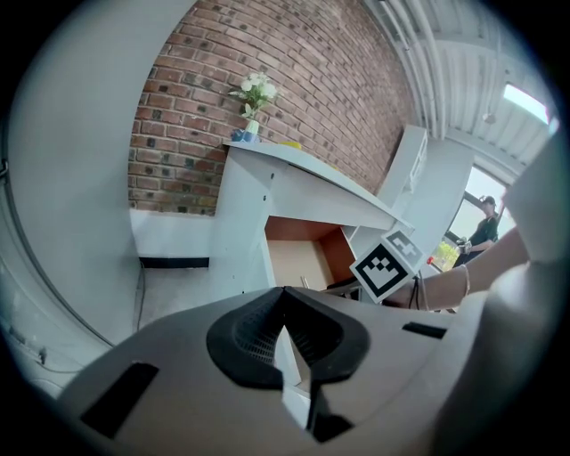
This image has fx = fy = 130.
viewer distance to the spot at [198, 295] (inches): 25.3
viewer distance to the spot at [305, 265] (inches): 14.7
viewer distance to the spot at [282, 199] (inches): 7.6
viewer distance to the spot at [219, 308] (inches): 2.8
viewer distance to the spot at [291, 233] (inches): 14.4
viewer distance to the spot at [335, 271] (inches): 15.9
